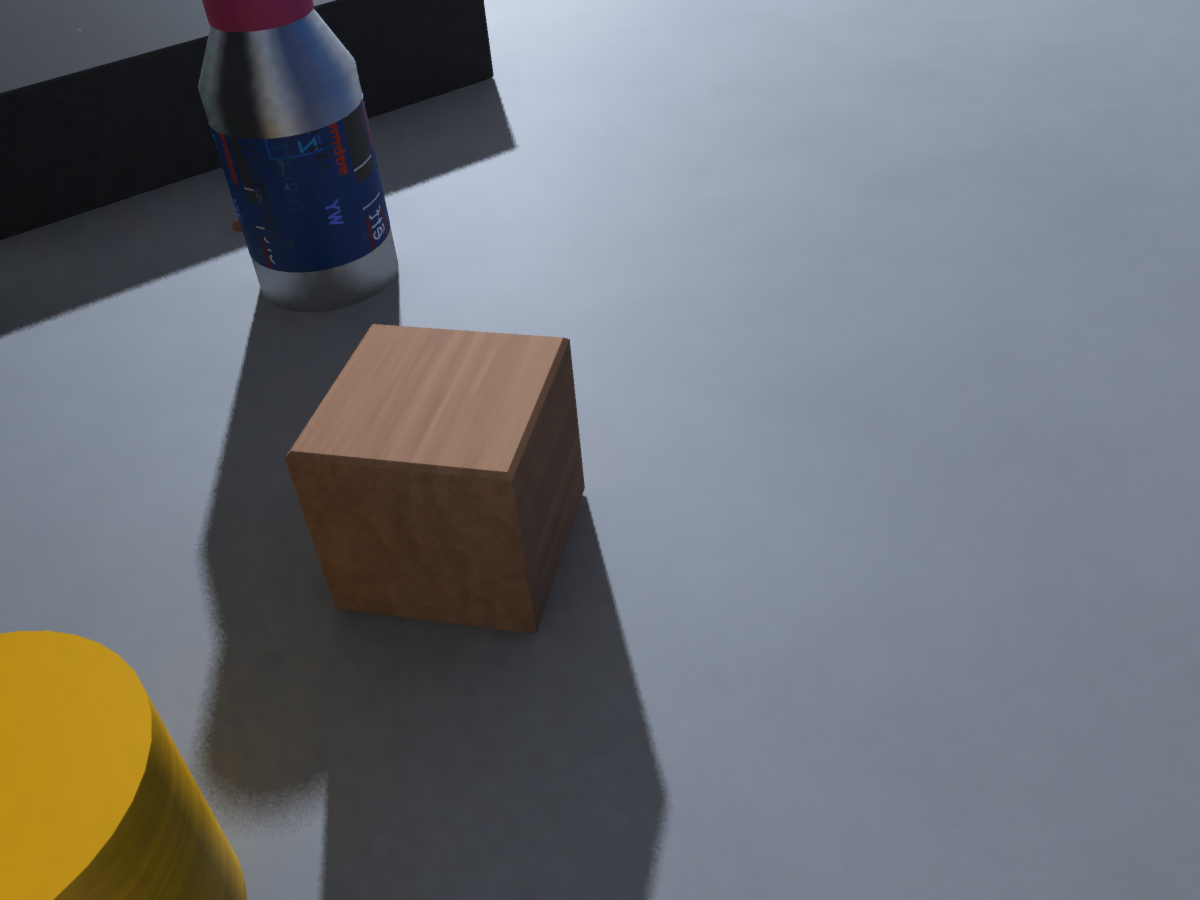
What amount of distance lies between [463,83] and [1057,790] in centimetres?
38.8

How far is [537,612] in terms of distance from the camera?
241mm

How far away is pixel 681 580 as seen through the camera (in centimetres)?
25.3

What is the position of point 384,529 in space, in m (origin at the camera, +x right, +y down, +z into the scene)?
(-0.046, 0.017, 0.230)

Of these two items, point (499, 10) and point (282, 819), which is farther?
point (499, 10)

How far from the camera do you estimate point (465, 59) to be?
47.8 cm

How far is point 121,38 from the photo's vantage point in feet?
1.360

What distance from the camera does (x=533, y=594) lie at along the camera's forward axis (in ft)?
0.776

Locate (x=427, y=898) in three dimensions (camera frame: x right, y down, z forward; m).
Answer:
(-0.031, 0.082, 0.198)

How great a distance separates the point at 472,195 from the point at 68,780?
287mm

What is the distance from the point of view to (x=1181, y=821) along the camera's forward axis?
0.655 ft

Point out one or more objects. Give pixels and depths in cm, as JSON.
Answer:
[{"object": "block", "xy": [444, 475], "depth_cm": 21.5}]

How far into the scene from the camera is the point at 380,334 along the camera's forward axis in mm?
252

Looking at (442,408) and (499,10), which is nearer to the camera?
(442,408)

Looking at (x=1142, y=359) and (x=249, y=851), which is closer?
(x=249, y=851)

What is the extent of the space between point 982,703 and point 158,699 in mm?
175

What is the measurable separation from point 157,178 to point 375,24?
108 mm

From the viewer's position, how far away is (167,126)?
418mm
